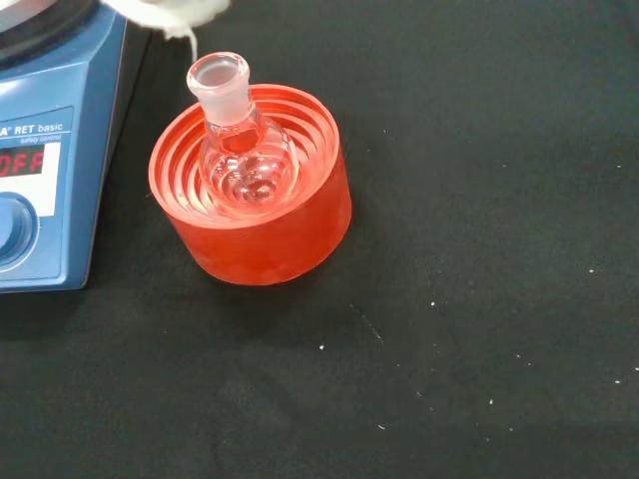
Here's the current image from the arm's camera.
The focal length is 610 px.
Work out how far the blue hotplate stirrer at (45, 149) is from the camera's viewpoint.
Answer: 314 millimeters
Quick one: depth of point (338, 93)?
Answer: 373 millimeters
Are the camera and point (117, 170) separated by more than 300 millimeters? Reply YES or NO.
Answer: YES
